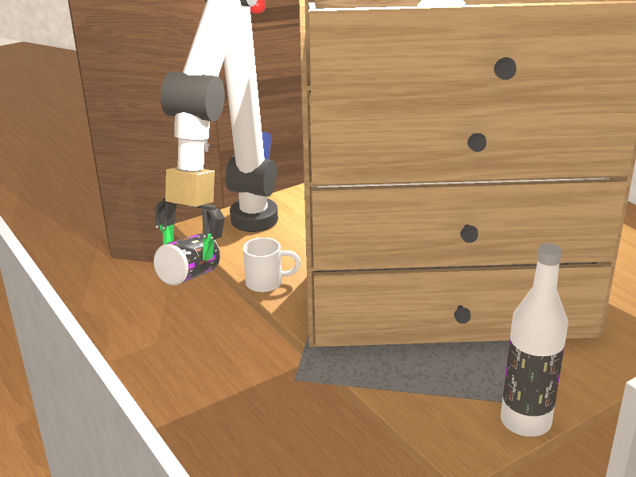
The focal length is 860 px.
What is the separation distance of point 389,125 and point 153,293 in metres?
1.838

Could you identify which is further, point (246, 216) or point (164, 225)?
point (246, 216)

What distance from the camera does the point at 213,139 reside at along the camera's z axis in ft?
9.119

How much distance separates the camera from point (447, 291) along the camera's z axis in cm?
139.1

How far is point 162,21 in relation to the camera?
2.608 metres

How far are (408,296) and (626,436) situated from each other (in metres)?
0.568

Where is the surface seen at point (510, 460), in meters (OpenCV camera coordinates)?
(0.276, 0.318, 1.224)

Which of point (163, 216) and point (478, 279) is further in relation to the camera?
point (163, 216)

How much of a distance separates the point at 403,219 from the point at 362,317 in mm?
193

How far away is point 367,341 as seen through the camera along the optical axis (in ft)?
4.718

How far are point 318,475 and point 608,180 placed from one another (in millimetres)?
1212

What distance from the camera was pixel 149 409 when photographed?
7.937 feet

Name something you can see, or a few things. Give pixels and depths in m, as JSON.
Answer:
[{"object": "bottle", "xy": [536, 351], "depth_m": 1.183}, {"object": "can", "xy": [184, 260], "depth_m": 1.478}, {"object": "mug", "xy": [265, 264], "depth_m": 1.572}]

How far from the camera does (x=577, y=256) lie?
4.475 feet

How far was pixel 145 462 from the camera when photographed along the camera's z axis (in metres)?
1.112

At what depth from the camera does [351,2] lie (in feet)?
3.902

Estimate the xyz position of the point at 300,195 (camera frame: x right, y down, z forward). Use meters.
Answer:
(-0.040, -0.096, 1.930)

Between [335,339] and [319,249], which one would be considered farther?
[335,339]
